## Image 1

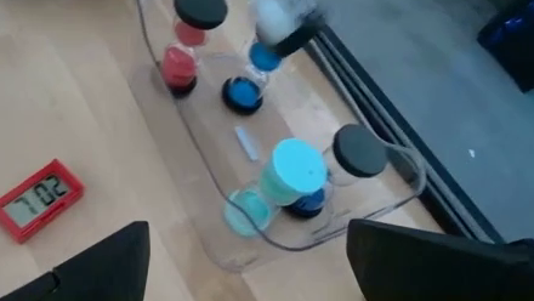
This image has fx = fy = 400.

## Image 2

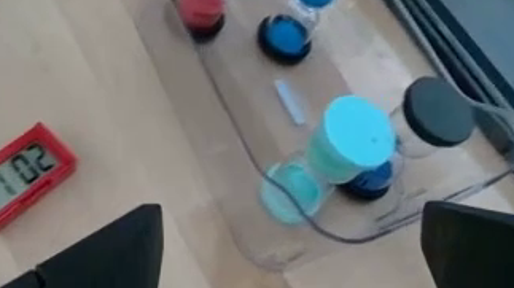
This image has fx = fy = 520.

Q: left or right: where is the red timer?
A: left
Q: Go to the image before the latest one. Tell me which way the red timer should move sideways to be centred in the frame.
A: right
